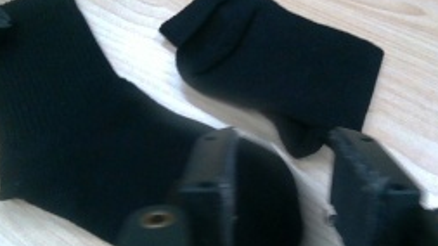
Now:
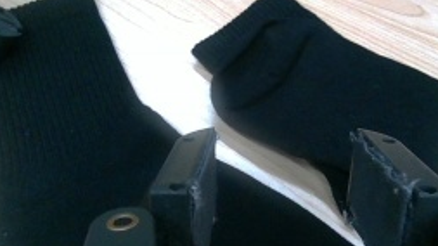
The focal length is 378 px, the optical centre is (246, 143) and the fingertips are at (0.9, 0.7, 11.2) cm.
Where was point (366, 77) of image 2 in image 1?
[306, 42]
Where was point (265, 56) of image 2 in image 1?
[220, 29]
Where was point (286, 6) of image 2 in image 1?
out of view
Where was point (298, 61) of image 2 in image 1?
[248, 32]
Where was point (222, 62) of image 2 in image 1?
[184, 37]
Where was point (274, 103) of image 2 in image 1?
[229, 67]
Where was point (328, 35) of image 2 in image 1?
[273, 9]
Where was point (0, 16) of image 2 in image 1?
out of view
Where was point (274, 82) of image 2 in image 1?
[229, 50]
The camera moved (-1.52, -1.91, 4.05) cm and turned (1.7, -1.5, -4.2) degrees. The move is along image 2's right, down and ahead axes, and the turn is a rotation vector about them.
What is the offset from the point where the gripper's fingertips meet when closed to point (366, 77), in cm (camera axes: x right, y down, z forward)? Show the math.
Same point in image 1: (306, 42)
Lens distortion: small
Corrected for the turn = (306, 42) rotated by (-1.7, 1.5, 4.2) degrees = (323, 58)
Parallax in x = 323 - 366 = -43 px
Pixels from centre = 323 - 246 = 77 px
Depth = (focal length * move right - pixels from centre * move ahead) / parallax = (378 * (-1.52) - 77 * 4.05) / (-43) = (-574.56 - 311.85) / (-43) = -886.41 / (-43) = 20.6 cm
Right of the camera = (x - centre x) * depth / focal length = (366 - 246) * 20.6 / 378 = 6.5 cm
Down from the camera = (y - centre y) * depth / focal length = (77 - 143) * 20.6 / 378 = -3.6 cm
Offset = (right, down, depth) - fingertips = (6.5, -3.6, 20.6) - (0.9, 0.7, 11.2) = (5.6, -4.3, 9.4) cm
Would closing now pinch that exact spot? no
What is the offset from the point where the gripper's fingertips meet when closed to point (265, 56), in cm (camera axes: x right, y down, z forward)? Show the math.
Same point in image 1: (220, 29)
Lens distortion: small
Corrected for the turn = (220, 29) rotated by (-1.7, 1.5, 4.2) degrees = (238, 40)
Parallax in x = 238 - 265 = -27 px
Pixels from centre = 238 - 246 = -8 px
Depth = (focal length * move right - pixels from centre * move ahead) / parallax = (378 * (-1.52) - (-8) * 4.05) / (-27) = (-574.56 - (-32.4)) / (-27) = -542.16 / (-27) = 20.1 cm
Right of the camera = (x - centre x) * depth / focal length = (265 - 246) * 20.1 / 378 = 1.0 cm
Down from the camera = (y - centre y) * depth / focal length = (56 - 143) * 20.1 / 378 = -4.6 cm
Offset = (right, down, depth) - fingertips = (1.0, -4.6, 20.1) - (0.9, 0.7, 11.2) = (0.1, -5.3, 8.9) cm
Would closing now pinch that exact spot? no
